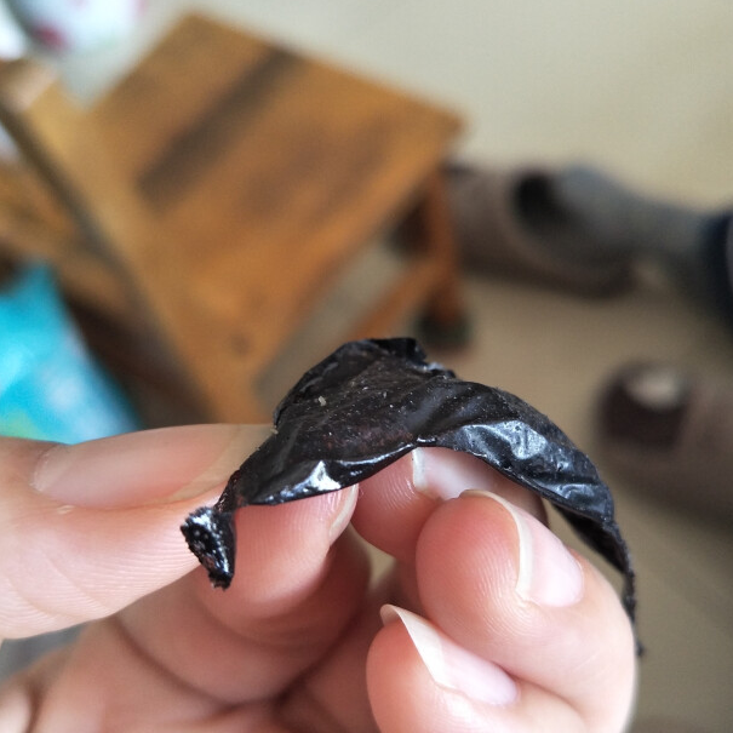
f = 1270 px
Checking: how far is the wooden chair leg near (448, 274) from the sandal near (530, 230), in m? 0.13 m
Estimate how far from the lens the sandal near (530, 230) is. Give it in m. 1.37 m
How far away from the viewer does the wooden chair leg near (448, 274) sit, in m? 1.30 m
